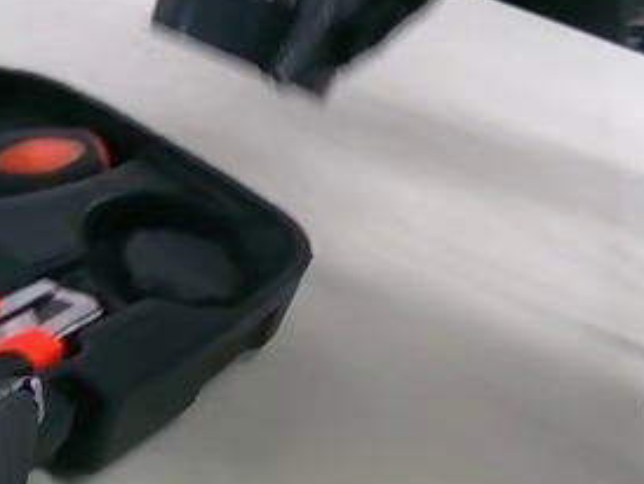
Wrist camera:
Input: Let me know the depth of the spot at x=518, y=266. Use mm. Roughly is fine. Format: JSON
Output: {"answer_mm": 362}
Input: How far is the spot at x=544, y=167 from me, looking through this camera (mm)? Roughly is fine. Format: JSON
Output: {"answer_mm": 466}
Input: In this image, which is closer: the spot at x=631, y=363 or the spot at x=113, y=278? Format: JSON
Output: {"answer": "spot at x=113, y=278"}
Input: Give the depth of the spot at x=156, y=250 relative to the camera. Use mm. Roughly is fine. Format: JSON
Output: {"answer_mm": 247}
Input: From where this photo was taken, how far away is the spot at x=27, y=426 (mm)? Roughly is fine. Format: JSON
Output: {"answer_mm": 101}
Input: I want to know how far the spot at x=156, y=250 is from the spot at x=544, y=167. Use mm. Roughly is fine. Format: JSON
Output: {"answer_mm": 269}
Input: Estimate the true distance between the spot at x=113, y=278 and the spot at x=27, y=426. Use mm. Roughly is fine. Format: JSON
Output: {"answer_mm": 130}
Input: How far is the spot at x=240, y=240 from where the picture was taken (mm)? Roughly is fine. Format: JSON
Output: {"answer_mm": 255}
